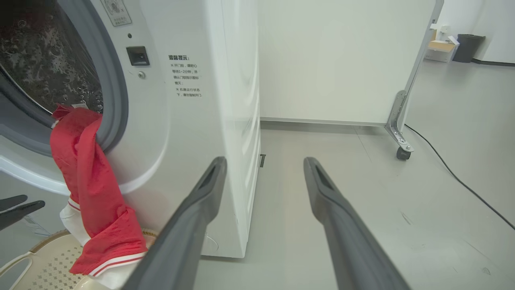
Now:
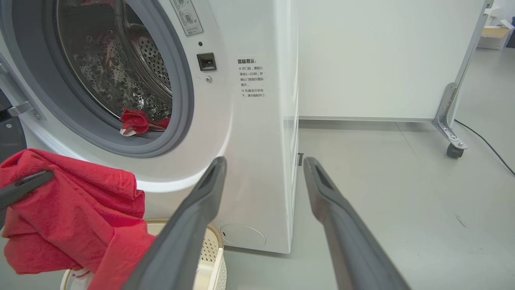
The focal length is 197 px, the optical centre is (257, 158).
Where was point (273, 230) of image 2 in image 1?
[226, 235]
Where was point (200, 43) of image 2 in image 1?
[129, 35]
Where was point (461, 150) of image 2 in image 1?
[408, 153]
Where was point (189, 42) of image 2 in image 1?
[117, 33]
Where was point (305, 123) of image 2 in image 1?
[266, 124]
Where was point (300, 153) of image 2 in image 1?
[262, 154]
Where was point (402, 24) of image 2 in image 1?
[357, 33]
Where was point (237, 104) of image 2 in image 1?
[174, 103]
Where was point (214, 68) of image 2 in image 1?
[146, 63]
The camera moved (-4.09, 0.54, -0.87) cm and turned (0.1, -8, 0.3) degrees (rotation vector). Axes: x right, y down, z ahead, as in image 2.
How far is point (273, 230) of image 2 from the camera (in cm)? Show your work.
In image 1: (226, 235)
Lens distortion: small
Without the rotation = (226, 235) rotated by (-0.1, 8, -0.3) degrees = (254, 235)
Disparity in x = 254 - 273 = -19 px
Pixels from centre = 254 - 257 = -3 px
Depth = (focal length * move right - pixels from centre * move ahead) / disparity = (197 * (-4.09) - (-3) * (-0.87)) / (-19) = (-805.73 - 2.61) / (-19) = -808.34 / (-19) = 42.5 cm
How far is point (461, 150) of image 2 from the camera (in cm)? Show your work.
In image 1: (408, 153)
Lens distortion: too large to triangulate
Depth: about 67.9 cm
